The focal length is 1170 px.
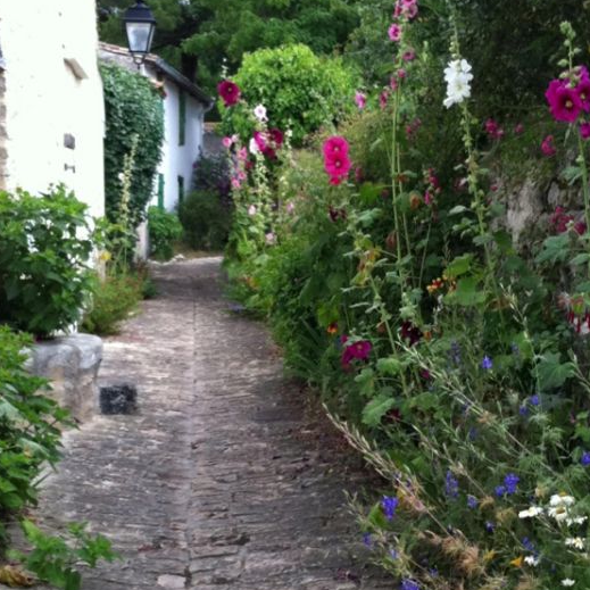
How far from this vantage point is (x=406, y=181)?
5.92 meters

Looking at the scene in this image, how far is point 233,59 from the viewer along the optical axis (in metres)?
29.6

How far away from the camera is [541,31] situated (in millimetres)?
5948

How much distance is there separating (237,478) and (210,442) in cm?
98

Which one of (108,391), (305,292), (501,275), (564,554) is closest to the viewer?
(564,554)

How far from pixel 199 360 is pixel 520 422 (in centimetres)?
641

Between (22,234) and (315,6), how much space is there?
21.9 m

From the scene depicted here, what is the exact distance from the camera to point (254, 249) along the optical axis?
43.2 ft

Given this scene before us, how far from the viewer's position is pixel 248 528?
562cm

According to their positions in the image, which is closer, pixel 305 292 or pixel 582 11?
pixel 582 11

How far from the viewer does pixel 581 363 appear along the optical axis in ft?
15.3

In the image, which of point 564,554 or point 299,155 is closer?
point 564,554

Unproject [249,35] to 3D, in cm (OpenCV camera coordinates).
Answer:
(-110, -628, 2853)

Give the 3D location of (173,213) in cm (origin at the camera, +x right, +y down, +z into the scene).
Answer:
(-278, -187, 2690)

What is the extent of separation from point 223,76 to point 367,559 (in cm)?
852

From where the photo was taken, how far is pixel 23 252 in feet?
25.3

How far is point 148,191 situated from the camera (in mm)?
17695

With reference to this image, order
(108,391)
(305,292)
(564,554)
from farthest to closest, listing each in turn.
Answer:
1. (108,391)
2. (305,292)
3. (564,554)

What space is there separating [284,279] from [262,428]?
3.98ft

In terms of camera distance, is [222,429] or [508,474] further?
[222,429]

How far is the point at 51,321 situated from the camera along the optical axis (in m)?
7.79

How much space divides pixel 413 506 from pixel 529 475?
0.43 m

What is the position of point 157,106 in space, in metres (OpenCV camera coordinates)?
(-2.09, -2.87, 17.91)
